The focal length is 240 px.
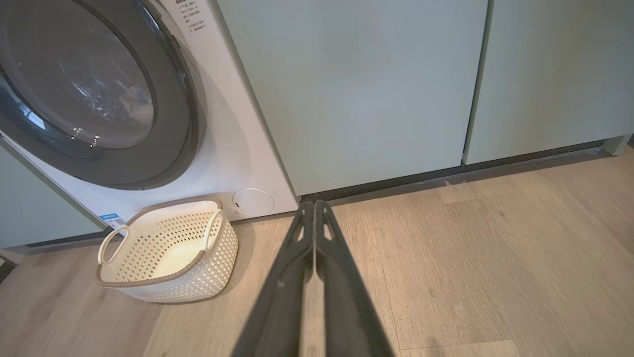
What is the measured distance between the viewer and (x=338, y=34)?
0.388 m

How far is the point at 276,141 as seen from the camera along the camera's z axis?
1.709ft

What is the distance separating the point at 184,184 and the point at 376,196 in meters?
0.507

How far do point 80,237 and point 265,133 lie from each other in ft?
2.657

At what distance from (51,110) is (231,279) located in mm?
538

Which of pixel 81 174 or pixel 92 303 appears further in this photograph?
pixel 92 303

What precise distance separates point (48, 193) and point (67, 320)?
14.13 inches

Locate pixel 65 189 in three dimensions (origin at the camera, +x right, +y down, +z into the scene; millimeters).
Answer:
(-667, 28, 615)

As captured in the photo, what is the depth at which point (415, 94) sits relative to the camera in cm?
46.0

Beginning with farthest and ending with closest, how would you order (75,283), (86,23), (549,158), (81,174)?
(75,283) > (549,158) > (81,174) > (86,23)

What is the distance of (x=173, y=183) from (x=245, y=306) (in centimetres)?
34.5

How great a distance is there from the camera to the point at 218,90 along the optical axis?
0.442m

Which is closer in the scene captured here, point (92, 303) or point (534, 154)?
point (534, 154)

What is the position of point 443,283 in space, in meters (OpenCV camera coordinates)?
(0.252, 0.208, 0.472)

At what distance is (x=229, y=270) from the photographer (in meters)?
0.584

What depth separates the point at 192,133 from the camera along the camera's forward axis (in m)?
0.457

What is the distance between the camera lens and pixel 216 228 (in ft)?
1.874

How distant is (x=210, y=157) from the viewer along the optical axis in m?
0.547

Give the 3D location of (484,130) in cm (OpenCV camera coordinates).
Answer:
(36.5, -10.3, 51.4)

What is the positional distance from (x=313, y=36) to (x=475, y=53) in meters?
0.281

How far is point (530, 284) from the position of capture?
0.430 metres

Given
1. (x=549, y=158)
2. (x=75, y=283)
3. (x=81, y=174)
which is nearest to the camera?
(x=81, y=174)

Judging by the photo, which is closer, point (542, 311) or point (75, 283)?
point (542, 311)
